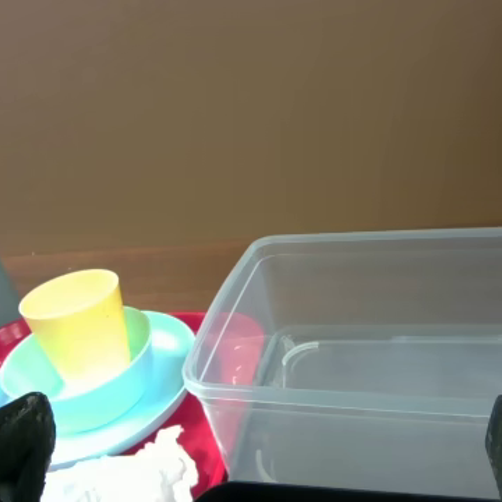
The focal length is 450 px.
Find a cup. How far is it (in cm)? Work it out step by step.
Position in the image: (71, 308)
Opposite edges: (43, 349), (121, 307)
Span in pixels = sqrt((121 - 43)^2 + (349 - 307)^2) = 89 px
Actual span: about 6.6 cm
Depth = focal length * actual span / span in pixels = 450 * 6.6 / 89 = 33.4 cm
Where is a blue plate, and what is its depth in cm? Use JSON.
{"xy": [99, 441], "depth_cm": 32.2}
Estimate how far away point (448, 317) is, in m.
0.375
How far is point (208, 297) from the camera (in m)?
0.512
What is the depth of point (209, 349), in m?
0.270
